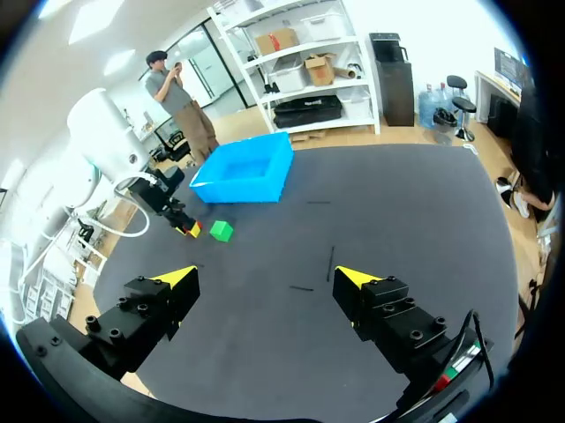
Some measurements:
Q: Camera distance of the green cube at (x=221, y=232)?
A: 353 millimetres
Q: Distance, the box at (x=242, y=171) to the spot at pixel (x=375, y=125)?
A: 1573 millimetres
Q: Distance, the green cube at (x=221, y=232) to the spot at pixel (x=365, y=121)?
A: 1705 millimetres
